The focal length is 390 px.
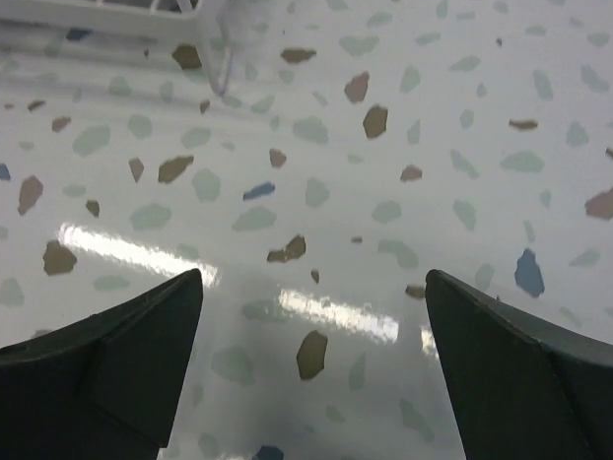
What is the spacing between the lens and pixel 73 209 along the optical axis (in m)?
0.193

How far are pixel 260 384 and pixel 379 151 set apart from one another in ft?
0.403

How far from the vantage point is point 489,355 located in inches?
3.68

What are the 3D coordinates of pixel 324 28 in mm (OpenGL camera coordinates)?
(11, 116, -222)

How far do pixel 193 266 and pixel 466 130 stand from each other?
0.151m

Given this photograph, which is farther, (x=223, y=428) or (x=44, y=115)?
(x=44, y=115)

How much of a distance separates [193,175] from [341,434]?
13.7 cm

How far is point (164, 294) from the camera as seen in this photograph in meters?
0.116

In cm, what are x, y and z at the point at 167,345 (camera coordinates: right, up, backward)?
(-4.2, -3.4, -11.6)

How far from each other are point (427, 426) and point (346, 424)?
3.2 cm

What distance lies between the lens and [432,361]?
160 millimetres

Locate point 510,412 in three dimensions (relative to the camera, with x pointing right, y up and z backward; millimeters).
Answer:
(45, -41, -84)

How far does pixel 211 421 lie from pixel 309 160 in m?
0.126

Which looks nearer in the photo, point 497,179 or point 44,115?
point 497,179

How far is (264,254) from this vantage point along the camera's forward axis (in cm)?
18.0

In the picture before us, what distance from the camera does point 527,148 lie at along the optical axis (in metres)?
0.190

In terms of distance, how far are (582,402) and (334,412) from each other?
4.38 inches

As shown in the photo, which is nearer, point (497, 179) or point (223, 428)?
point (223, 428)

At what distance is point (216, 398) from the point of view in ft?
0.526

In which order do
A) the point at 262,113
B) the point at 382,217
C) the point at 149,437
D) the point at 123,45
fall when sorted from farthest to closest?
the point at 123,45 → the point at 262,113 → the point at 382,217 → the point at 149,437

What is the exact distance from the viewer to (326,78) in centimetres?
21.1

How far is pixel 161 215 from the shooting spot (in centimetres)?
19.0

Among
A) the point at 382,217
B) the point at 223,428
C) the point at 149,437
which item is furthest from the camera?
the point at 382,217
